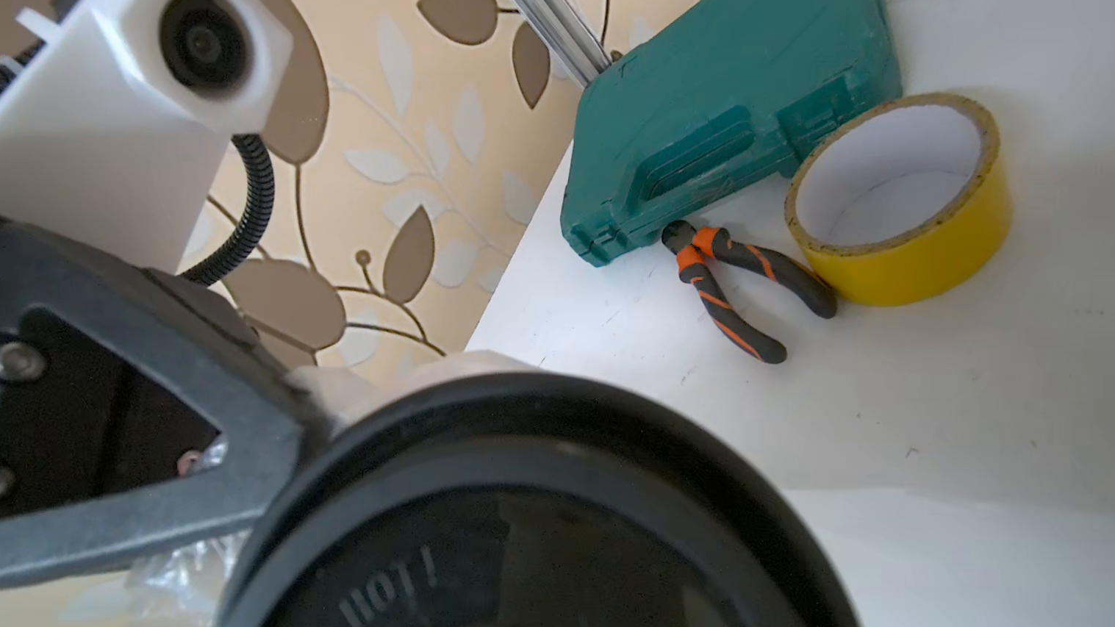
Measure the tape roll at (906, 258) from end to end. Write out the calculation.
True size: about 10.0 cm
Edges: (862, 115), (949, 289)
Apparent size = sqrt((949 - 862)^2 + (289 - 115)^2) = 195 px
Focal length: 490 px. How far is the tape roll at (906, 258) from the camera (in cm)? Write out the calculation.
Depth = focal length * true size / apparent size = 490 * 10.0 / 195 = 25.1 cm
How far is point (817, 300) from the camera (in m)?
0.286
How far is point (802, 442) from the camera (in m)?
0.275
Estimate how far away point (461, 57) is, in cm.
57.4
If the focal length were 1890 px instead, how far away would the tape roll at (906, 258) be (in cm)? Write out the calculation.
Depth = focal length * true size / apparent size = 1890 * 10.0 / 195 = 96.9 cm
